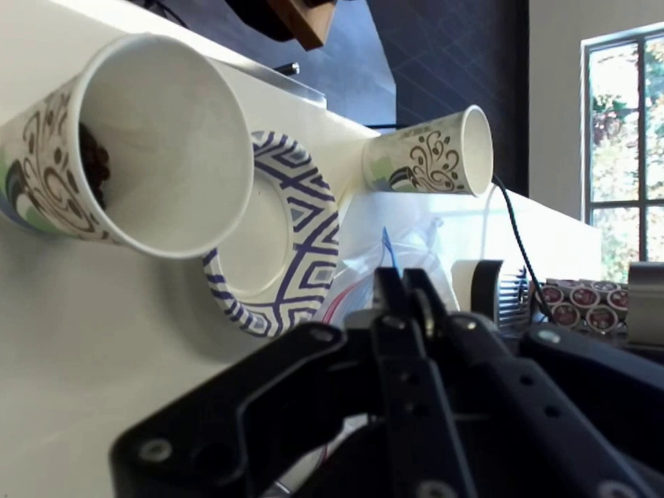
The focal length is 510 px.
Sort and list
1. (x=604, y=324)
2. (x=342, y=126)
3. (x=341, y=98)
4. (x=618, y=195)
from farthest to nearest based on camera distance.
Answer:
(x=618, y=195) → (x=341, y=98) → (x=604, y=324) → (x=342, y=126)

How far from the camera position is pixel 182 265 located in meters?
0.342

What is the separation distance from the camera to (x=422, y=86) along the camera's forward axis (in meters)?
2.834

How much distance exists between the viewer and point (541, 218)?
120.6 centimetres

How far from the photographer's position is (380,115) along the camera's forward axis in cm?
238.6

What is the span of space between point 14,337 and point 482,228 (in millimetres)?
761

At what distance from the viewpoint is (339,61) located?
6.878 ft

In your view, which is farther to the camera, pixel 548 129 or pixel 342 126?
pixel 548 129

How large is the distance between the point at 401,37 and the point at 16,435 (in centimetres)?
270.3

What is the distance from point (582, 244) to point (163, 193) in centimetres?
160.9

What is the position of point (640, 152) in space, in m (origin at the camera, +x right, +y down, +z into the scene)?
(2.465, -0.775, 4.217)

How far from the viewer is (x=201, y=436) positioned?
87mm

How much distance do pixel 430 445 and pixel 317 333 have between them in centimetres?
4.6

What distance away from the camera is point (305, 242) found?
0.435 meters

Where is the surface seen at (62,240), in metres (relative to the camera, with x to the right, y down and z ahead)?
(-0.149, -0.005, 0.273)

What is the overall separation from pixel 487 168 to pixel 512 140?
4.084 metres

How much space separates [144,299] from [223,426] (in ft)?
0.813

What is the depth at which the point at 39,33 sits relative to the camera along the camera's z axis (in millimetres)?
265

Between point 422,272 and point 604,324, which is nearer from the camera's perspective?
point 422,272

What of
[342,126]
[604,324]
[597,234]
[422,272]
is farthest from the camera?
[597,234]

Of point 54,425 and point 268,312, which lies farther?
point 268,312

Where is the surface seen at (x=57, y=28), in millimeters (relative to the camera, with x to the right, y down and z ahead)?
(-151, -122, 273)

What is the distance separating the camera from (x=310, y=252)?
433 mm
